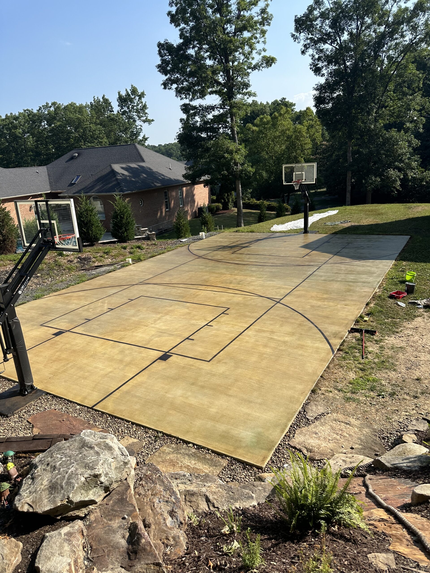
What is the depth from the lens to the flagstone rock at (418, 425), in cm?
530.5
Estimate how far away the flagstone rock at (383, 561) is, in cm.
281.8
